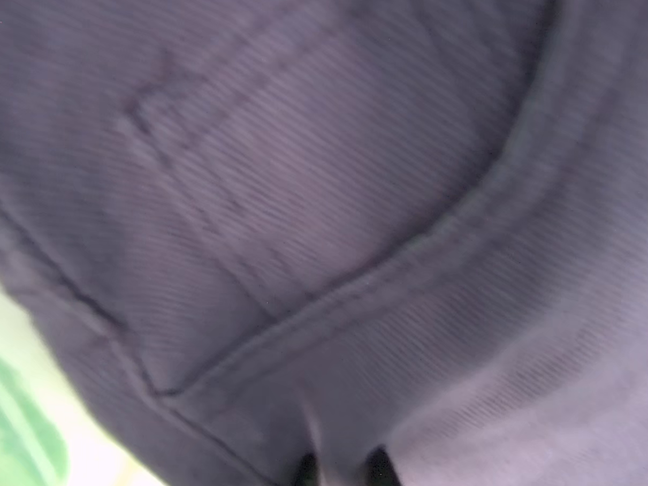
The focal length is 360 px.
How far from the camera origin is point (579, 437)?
3.71 inches

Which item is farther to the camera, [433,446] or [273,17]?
[433,446]

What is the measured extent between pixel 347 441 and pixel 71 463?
68mm

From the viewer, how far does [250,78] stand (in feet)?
0.206

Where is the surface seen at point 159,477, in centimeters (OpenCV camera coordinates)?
(-4.1, 5.6, 9.4)

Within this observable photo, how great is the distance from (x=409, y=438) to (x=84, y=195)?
88mm

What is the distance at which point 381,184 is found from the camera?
0.068 m

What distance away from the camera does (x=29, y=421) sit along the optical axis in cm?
8.8

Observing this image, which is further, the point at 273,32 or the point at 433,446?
the point at 433,446

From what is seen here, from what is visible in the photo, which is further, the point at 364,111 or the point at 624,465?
the point at 624,465

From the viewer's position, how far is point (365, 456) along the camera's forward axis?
3.45 inches

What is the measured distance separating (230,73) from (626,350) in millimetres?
104

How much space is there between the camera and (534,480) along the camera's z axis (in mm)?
101

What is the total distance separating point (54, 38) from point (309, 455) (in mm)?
92

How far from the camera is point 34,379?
0.276 ft

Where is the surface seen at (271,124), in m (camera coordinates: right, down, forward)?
(-0.009, -0.019, 0.065)

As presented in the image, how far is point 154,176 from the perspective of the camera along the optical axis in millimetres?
68

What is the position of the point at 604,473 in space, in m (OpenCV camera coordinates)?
(0.083, 0.063, 0.100)

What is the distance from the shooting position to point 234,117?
2.53 inches

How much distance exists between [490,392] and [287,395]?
49 mm
